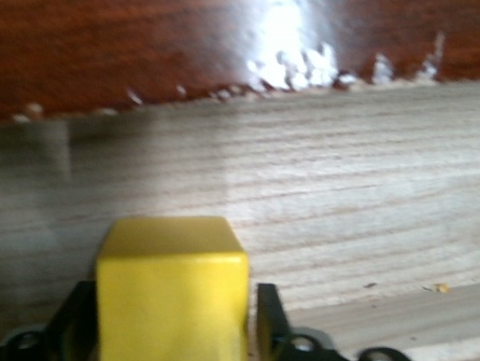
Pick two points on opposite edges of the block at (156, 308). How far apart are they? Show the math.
Physical size ~ 4.9 cm
Edge pixels: (97, 309), (248, 307)
Size in the image = sqrt((248 - 97)**2 + (309 - 307)**2) = 151 px
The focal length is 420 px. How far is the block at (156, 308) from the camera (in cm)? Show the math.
Distance = focal length * physical size / size in the image = 420 * 4.9 / 151 = 13.6 cm
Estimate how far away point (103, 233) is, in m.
0.178
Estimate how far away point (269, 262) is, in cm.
18.7
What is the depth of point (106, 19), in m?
0.088
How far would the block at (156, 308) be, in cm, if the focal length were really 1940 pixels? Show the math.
Distance = focal length * physical size / size in the image = 1940 * 4.9 / 151 = 63.0 cm
